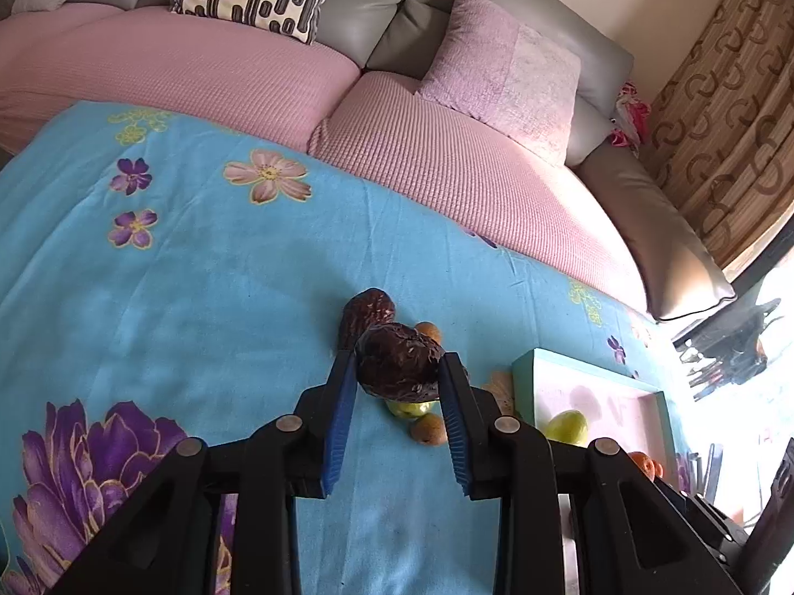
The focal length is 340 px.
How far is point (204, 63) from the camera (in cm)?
39.0
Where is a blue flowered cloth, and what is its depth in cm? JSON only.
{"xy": [154, 277], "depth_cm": 19.4}
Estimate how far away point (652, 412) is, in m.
0.344
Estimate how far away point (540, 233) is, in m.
0.494
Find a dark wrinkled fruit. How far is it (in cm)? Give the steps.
Location: (370, 307)
Edges: (338, 332), (389, 297)
Apparent size = √((389 − 338)² + (332 − 297)²) = 62 px
Real size ≈ 4.5 cm
Distance = focal length × real size ÷ apparent size = 340 × 4.5 ÷ 62 = 24.7 cm
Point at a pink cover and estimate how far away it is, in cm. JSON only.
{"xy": [407, 143], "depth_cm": 47.3}
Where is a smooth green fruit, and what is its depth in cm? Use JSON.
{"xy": [568, 428], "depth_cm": 22.9}
